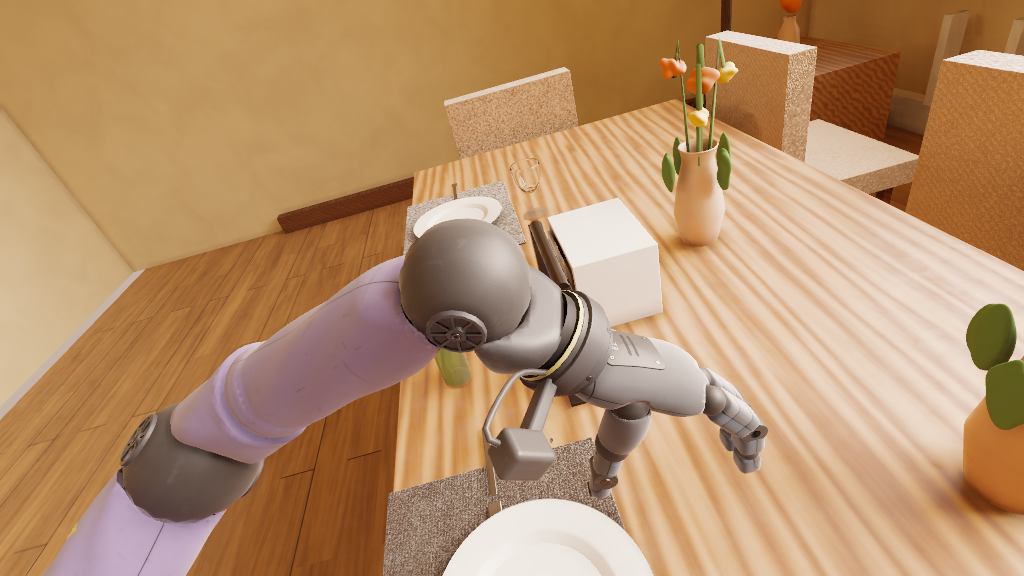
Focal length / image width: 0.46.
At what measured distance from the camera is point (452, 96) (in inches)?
140.75

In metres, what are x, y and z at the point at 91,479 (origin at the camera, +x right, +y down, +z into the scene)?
(-1.772, 0.807, 2.054)

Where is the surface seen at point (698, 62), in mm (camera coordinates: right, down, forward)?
(348, -421, 910)

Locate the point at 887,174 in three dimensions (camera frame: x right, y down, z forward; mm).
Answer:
(1335, -403, 1733)

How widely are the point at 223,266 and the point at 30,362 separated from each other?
1.185 m

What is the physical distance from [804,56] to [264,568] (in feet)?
7.542

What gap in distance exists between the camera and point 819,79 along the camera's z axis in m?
2.413

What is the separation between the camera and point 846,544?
0.564 meters

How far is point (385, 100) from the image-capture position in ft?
11.560

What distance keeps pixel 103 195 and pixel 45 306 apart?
0.925 metres

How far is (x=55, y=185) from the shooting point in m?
3.447

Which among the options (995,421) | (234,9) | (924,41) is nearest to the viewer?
(995,421)

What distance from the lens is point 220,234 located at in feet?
12.714

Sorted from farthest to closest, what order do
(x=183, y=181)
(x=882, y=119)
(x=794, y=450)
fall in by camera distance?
(x=183, y=181) → (x=882, y=119) → (x=794, y=450)

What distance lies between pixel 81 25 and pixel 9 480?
8.780 ft

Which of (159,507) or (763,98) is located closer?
(159,507)

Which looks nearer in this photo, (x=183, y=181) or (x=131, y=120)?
(x=131, y=120)

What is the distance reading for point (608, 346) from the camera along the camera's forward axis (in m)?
0.276

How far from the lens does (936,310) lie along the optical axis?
81.0cm

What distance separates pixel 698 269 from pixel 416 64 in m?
3.026

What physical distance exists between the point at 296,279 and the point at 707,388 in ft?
10.591

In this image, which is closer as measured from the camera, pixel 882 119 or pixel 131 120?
pixel 882 119

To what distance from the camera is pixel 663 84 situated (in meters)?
3.750
